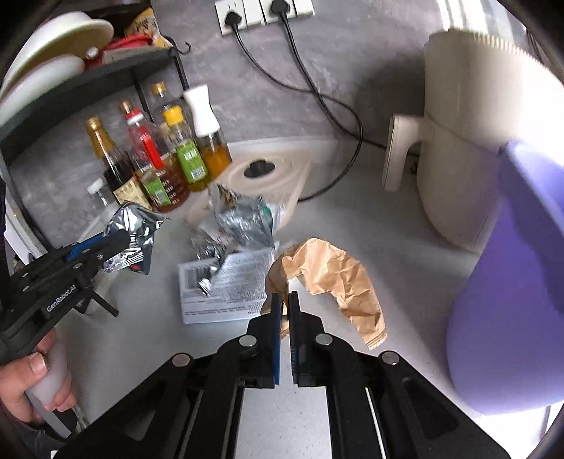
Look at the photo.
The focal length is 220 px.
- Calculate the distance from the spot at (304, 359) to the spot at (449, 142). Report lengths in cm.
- About 24.2 centimetres.
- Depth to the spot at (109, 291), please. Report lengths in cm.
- About 27.2 centimetres.
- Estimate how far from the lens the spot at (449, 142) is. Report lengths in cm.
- About 16.0 centimetres.
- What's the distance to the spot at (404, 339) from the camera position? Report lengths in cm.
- About 16.1 centimetres.
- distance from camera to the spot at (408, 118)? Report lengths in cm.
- About 19.8 centimetres.
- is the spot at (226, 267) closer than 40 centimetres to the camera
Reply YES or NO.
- YES.
